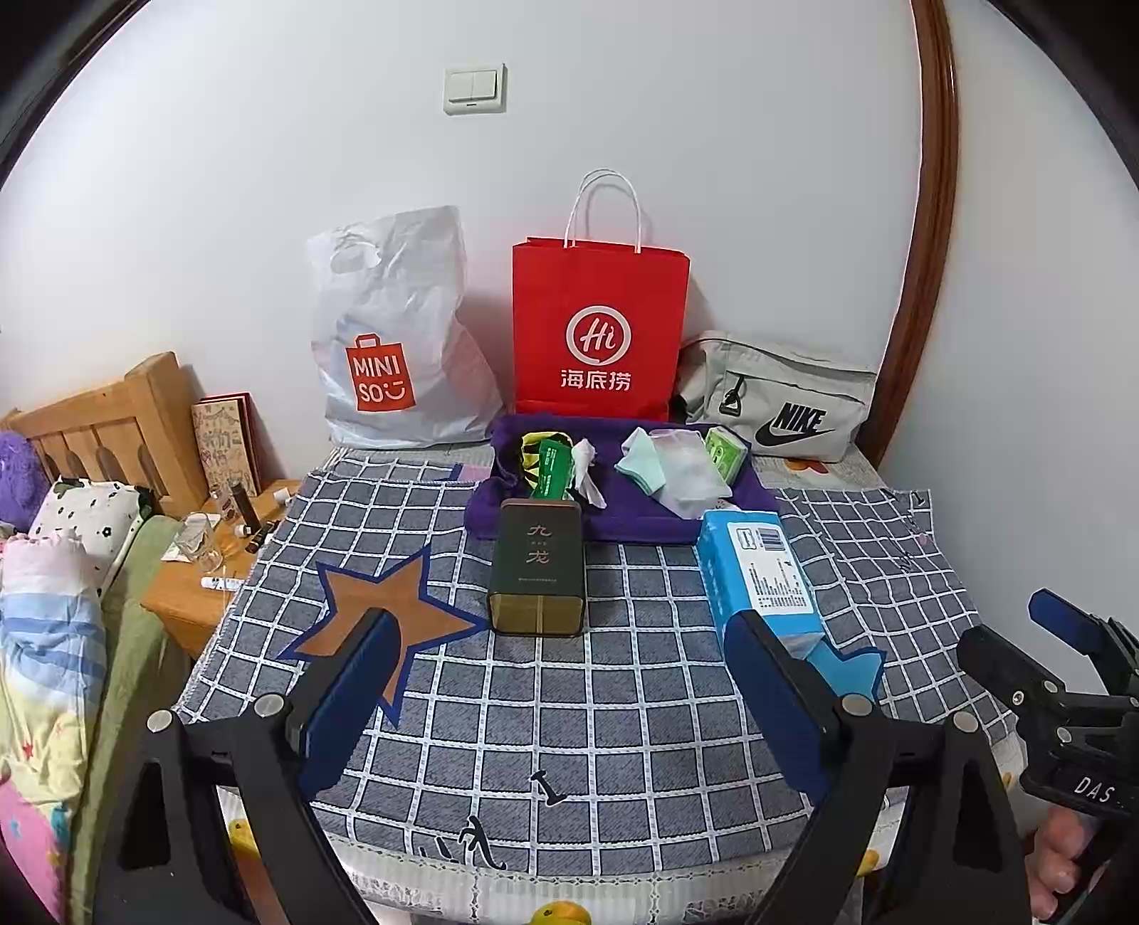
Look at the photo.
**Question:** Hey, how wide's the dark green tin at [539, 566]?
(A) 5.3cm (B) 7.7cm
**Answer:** (B) 7.7cm

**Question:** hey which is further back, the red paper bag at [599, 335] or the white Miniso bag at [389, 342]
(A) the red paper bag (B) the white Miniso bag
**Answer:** (A) the red paper bag

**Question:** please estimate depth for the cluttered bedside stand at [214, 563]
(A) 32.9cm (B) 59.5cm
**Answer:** (B) 59.5cm

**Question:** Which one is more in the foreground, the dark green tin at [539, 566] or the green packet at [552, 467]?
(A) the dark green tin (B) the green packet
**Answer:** (A) the dark green tin

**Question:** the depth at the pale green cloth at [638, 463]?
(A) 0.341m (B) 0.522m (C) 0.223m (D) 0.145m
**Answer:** (B) 0.522m

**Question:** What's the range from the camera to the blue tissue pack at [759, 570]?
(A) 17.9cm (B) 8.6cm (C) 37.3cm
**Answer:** (C) 37.3cm

